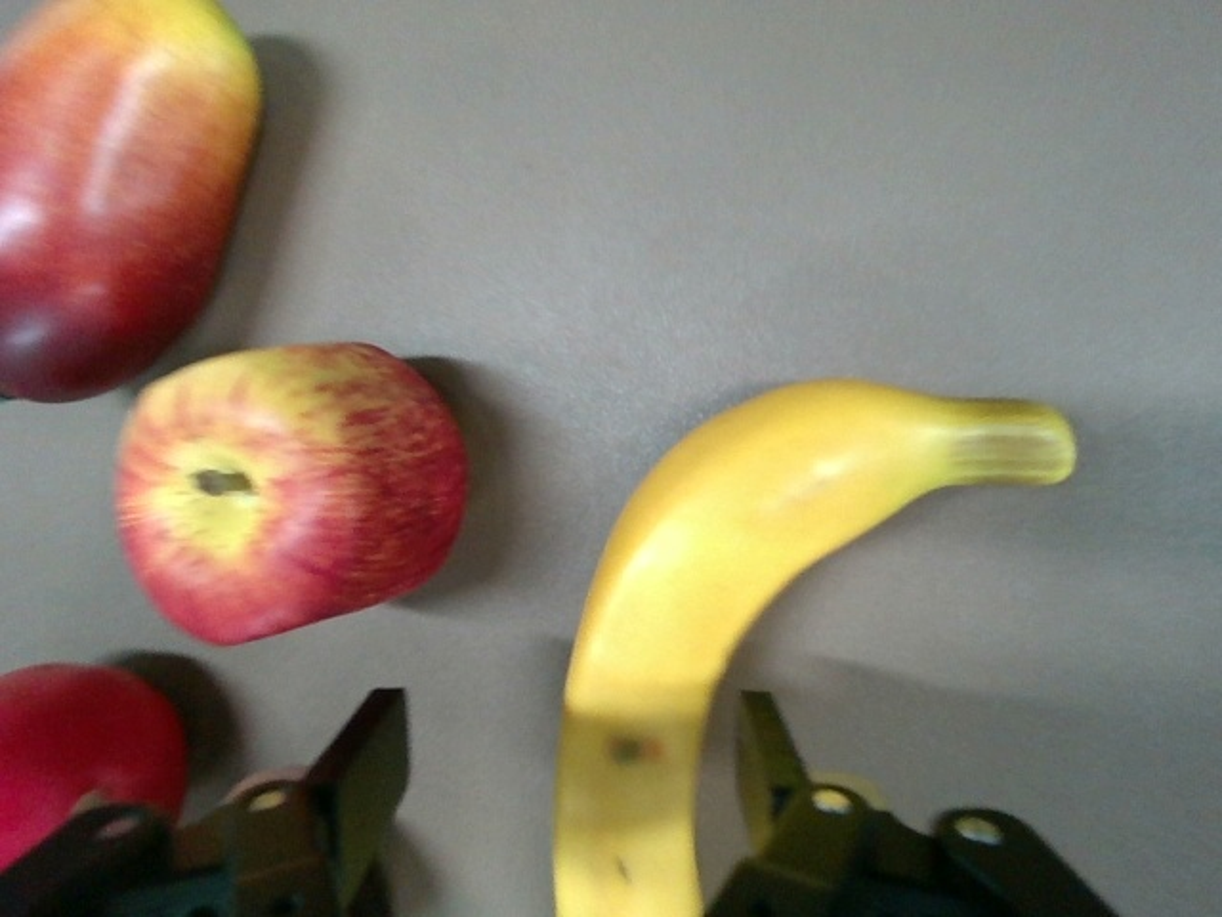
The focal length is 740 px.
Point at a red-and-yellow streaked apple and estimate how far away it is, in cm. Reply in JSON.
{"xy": [291, 488], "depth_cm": 14.7}
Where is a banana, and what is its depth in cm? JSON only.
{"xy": [804, 467], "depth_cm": 14.6}
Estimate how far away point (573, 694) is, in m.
0.159
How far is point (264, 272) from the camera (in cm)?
22.0
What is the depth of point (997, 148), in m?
0.162
